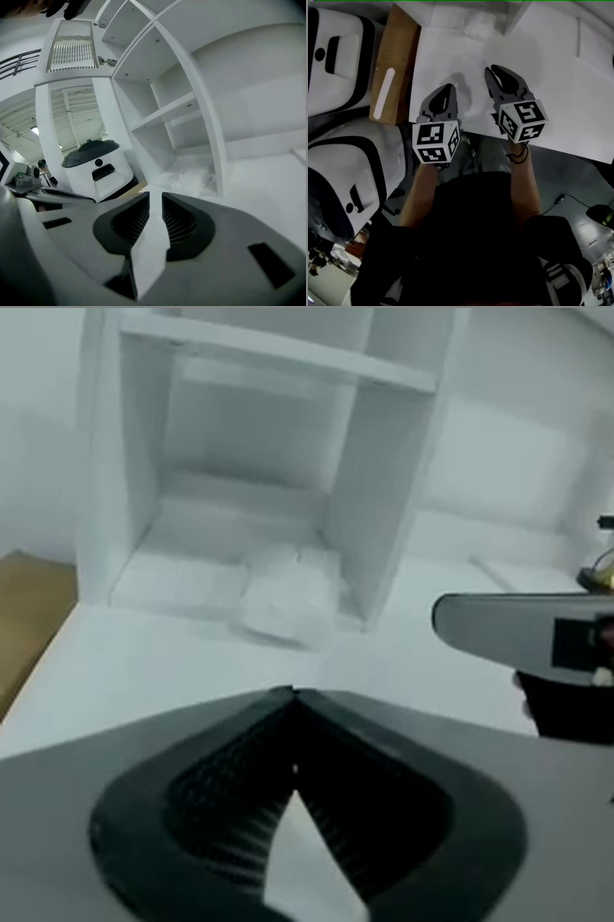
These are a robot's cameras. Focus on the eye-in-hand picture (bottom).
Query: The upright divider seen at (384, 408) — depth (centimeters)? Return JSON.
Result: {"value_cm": 34.2}
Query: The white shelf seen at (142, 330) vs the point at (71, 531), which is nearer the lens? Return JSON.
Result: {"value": "white shelf seen at (142, 330)"}
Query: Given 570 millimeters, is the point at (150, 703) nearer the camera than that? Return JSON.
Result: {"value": true}
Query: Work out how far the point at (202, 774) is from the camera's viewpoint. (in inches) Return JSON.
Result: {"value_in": 2.9}
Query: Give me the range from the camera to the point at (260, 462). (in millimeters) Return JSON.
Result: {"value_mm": 505}
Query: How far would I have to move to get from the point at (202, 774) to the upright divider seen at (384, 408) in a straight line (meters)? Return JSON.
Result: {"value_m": 0.386}
